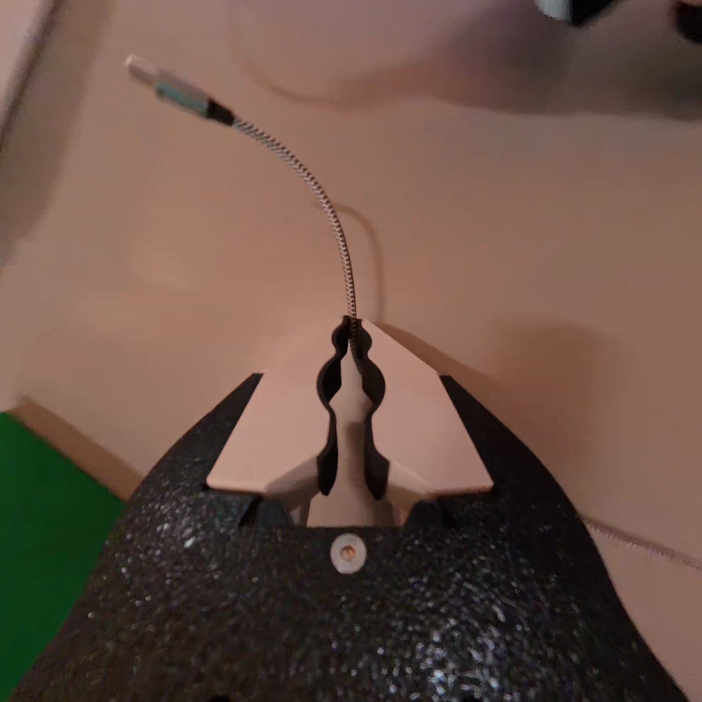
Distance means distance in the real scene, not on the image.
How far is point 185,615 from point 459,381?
5.68 inches

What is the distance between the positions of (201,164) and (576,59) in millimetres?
221

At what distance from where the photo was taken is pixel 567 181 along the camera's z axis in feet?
0.50

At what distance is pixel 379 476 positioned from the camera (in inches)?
2.85

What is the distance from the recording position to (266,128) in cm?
18.5

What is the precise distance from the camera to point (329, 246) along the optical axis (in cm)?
17.6

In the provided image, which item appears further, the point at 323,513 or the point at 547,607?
the point at 323,513

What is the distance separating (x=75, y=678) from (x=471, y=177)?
210 millimetres

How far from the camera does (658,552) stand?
5.43 inches

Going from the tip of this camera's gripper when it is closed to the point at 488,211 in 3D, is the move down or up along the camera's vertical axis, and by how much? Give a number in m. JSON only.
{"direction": "up", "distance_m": 0.061}

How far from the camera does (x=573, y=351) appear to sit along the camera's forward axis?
14.8 cm

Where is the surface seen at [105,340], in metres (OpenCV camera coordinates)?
(-0.171, -0.007, 0.206)

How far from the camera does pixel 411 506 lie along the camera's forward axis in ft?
0.23

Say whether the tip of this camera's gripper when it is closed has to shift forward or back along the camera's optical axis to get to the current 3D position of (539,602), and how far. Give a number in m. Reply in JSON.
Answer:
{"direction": "back", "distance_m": 0.108}

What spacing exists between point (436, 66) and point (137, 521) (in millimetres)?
239

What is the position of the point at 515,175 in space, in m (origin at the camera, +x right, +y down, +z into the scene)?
(0.087, -0.093, 0.156)

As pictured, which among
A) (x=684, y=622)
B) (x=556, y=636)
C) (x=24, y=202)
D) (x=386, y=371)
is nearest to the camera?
(x=556, y=636)

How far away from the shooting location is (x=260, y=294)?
7.24 inches

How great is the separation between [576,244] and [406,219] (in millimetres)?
88

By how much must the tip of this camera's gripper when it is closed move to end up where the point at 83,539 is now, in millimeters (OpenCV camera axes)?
(-144, 117, 7)

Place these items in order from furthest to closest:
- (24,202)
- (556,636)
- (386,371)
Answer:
(24,202)
(386,371)
(556,636)

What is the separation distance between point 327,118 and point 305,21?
0.213ft

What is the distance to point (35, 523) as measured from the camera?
15.4 centimetres

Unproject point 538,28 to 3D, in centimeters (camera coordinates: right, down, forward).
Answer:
(9.9, -17.1, 15.6)

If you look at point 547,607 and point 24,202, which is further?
point 24,202

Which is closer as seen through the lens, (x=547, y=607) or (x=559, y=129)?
(x=547, y=607)

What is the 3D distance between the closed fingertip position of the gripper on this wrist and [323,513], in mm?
112
